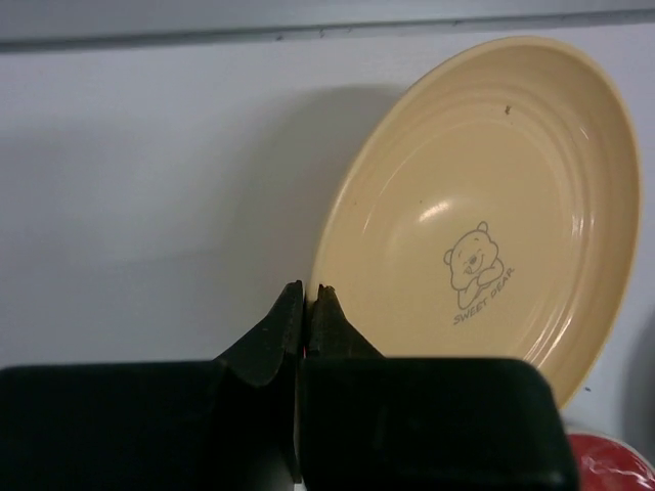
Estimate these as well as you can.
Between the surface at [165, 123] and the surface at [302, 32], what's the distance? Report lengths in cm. 8.5
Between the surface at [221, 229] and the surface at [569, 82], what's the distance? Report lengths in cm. 17.2
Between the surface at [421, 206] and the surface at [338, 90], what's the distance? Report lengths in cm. 8.4
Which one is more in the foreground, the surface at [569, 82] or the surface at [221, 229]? surface at [569, 82]
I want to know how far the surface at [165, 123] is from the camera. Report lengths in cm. 19.5
